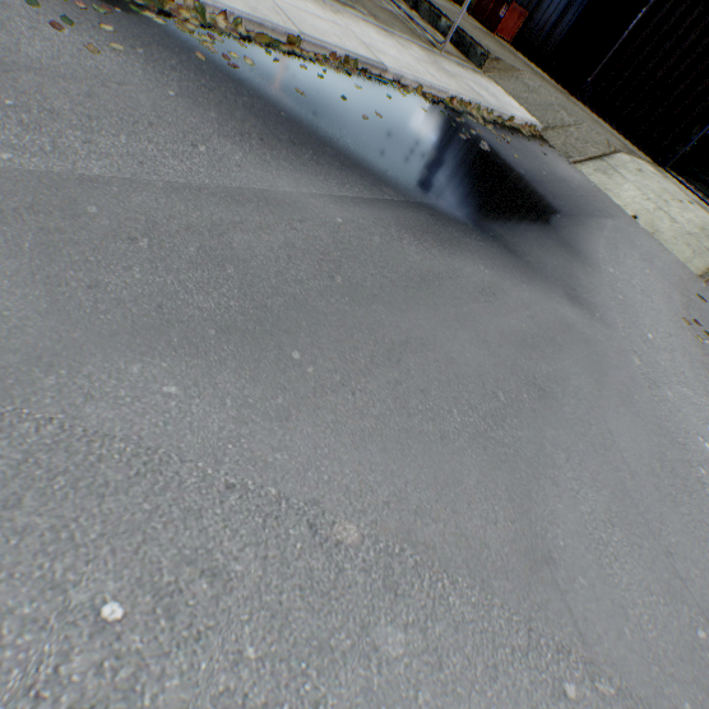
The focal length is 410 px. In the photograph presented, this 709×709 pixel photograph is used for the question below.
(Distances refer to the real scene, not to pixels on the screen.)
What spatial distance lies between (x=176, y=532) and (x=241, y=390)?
0.82 m

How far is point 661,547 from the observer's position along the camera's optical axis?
10.5 ft

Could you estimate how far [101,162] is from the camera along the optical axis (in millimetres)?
3039

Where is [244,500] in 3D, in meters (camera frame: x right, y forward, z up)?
(-0.55, 2.07, -0.72)

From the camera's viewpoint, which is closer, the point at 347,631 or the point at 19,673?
the point at 19,673

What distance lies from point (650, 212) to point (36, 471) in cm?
1349

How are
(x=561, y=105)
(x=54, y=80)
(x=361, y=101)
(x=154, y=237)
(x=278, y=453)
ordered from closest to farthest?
1. (x=278, y=453)
2. (x=154, y=237)
3. (x=54, y=80)
4. (x=361, y=101)
5. (x=561, y=105)

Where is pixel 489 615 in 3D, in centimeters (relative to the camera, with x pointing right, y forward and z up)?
(74, 227, -143)

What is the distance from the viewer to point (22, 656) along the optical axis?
1459 millimetres

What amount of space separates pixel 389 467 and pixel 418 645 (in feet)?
2.94

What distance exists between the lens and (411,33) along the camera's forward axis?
1110 centimetres

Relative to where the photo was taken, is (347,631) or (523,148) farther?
(523,148)

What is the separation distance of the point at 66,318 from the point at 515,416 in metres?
3.20

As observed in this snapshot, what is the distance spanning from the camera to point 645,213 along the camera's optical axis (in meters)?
10.5

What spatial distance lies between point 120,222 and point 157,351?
1.09m

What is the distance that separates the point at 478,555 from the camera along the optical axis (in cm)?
246

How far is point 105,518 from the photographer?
1.78 m

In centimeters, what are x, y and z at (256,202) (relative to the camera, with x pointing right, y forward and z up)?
(-86, 359, 135)

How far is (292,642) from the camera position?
1814mm

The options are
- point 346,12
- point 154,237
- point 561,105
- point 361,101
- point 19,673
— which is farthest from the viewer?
point 561,105

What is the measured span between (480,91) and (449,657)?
12244 millimetres

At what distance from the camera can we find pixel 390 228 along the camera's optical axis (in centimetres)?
436

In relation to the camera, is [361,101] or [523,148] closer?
[361,101]
